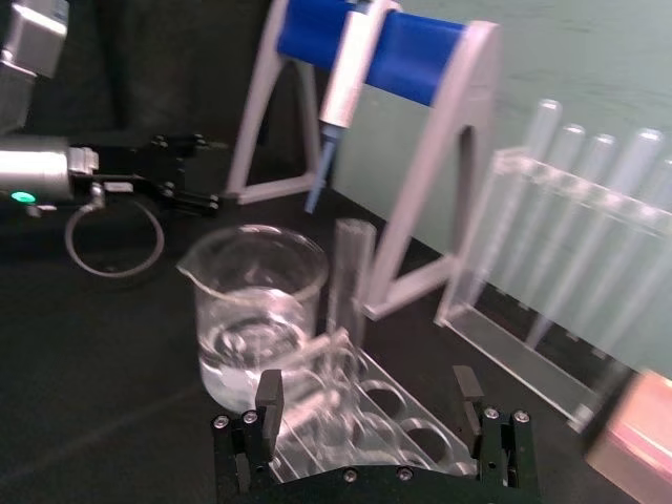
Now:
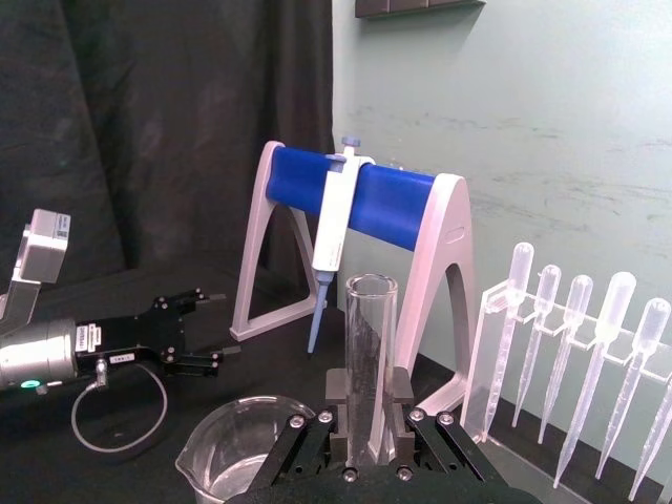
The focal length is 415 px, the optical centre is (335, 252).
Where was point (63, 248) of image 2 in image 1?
[60, 35]
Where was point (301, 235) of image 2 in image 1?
[307, 102]
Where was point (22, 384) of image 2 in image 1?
[15, 195]
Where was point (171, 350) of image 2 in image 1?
[170, 184]
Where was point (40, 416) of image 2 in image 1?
[30, 246]
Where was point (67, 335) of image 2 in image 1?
[62, 153]
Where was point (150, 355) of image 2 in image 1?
[148, 188]
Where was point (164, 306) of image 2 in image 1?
[163, 144]
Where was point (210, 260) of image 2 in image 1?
[204, 132]
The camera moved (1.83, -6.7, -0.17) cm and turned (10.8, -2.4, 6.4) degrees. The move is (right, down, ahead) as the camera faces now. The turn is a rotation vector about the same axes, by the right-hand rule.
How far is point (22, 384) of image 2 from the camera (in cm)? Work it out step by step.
Same point in image 1: (15, 195)
Lens distortion: small
With the camera's turn undone = (15, 195) rotated by (-10.8, 2.4, -6.4) degrees = (42, 308)
Parallax in y = 308 - 384 = -76 px
Pixels from centre = 308 - 252 = 56 px
Depth = (focal length * move down - pixels from centre * move ahead) / parallax = (415 * (-6.7) - 56 * (-0.17)) / (-76) = (-2780.5 - (-9.52)) / (-76) = -2770.98 / (-76) = 36.5 cm
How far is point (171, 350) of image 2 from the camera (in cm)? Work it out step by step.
Same point in image 1: (170, 184)
Lens distortion: small
With the camera's turn undone = (170, 184) rotated by (-10.8, 2.4, -6.4) degrees = (189, 280)
Parallax in y = 280 - 350 = -70 px
Pixels from centre = 280 - 252 = 28 px
Depth = (focal length * move down - pixels from centre * move ahead) / parallax = (415 * (-6.7) - 28 * (-0.17)) / (-70) = (-2780.5 - (-4.76)) / (-70) = -2775.74 / (-70) = 39.7 cm
